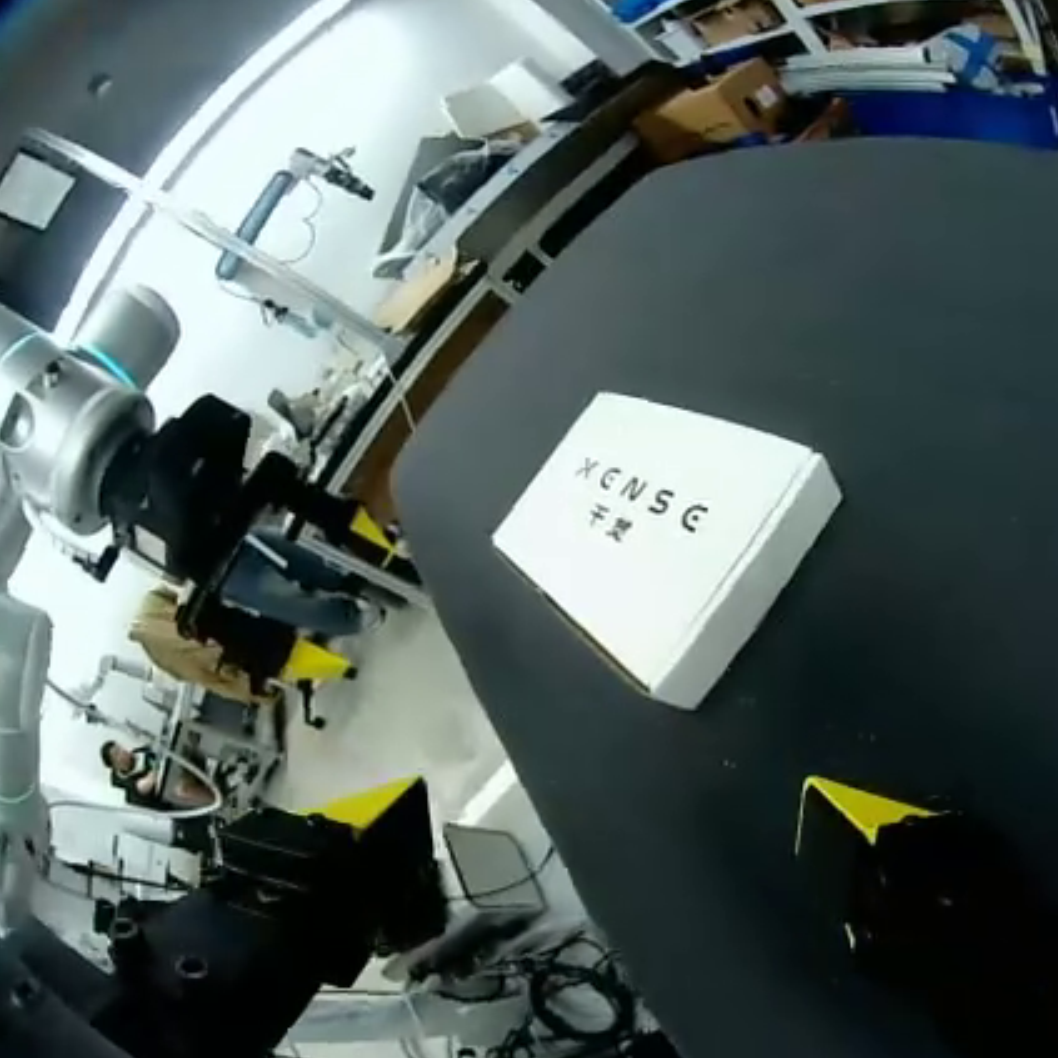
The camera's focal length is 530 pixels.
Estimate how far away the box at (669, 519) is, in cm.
30.0
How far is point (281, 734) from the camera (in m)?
2.886
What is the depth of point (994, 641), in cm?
18.6
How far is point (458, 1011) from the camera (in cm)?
78.1
